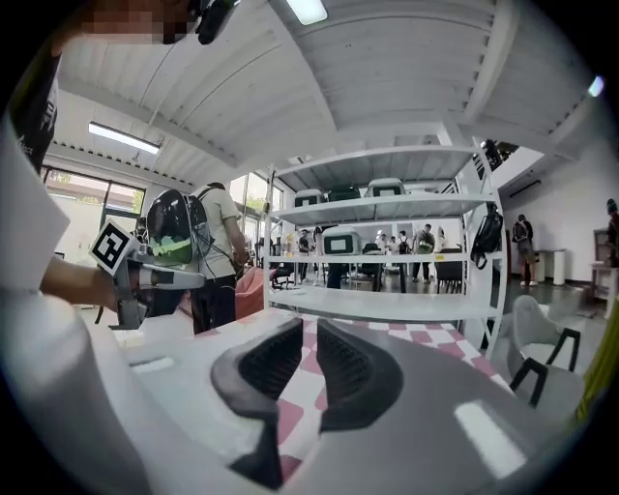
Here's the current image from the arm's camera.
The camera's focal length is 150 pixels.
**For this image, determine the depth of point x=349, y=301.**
In camera coordinates, point x=349, y=301 has a depth of 1231 millimetres.

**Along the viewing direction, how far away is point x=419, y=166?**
The scene depth at point x=419, y=166 is 1116 millimetres.

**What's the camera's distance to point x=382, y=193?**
Seen from the camera, point x=382, y=193 lies at a depth of 1122 millimetres.

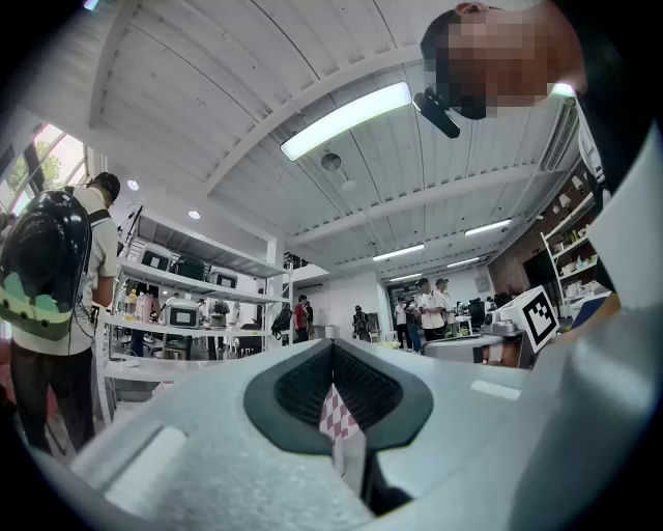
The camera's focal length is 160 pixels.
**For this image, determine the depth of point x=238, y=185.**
In camera coordinates, point x=238, y=185 has a depth of 1968 millimetres.

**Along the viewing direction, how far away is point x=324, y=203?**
The scene depth at point x=324, y=203 is 2559 millimetres.

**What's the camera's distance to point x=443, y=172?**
Seen from the camera, point x=443, y=172 lies at a depth of 1894 millimetres.

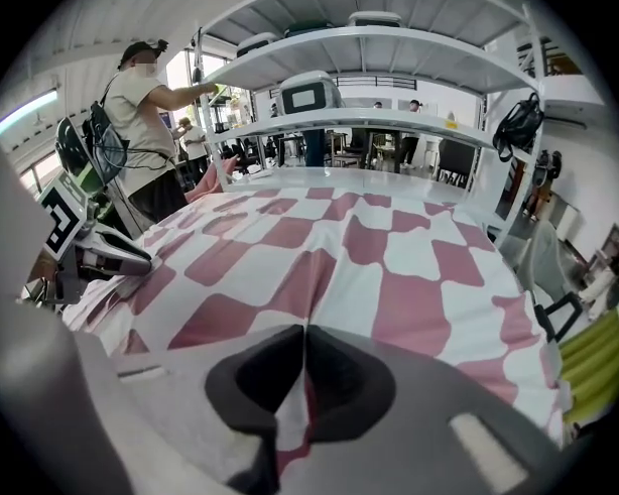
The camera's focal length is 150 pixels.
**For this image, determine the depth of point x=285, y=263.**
In camera coordinates, point x=285, y=263 has a depth of 200 millimetres.

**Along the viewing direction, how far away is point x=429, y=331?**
The scene depth at point x=429, y=331 is 127 millimetres.

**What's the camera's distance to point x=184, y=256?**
Seen from the camera, point x=184, y=256 lies at a depth of 222 millimetres.

